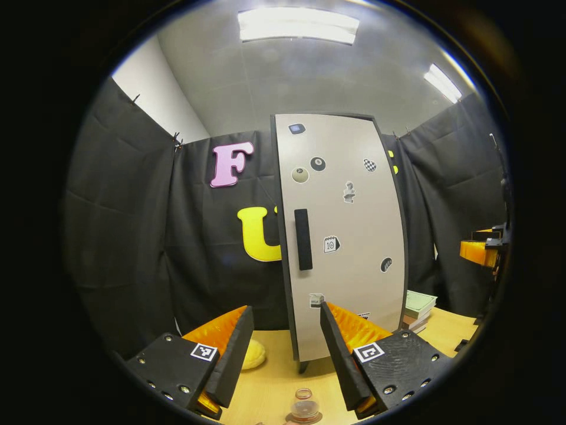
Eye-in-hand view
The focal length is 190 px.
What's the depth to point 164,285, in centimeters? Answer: 83.9 centimeters
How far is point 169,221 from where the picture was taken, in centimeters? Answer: 99.3 centimeters
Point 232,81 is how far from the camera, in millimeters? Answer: 1814 millimeters
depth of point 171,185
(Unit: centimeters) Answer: 109.4 centimeters
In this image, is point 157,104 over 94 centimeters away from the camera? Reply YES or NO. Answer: YES
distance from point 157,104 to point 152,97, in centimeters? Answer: 13.0 centimeters
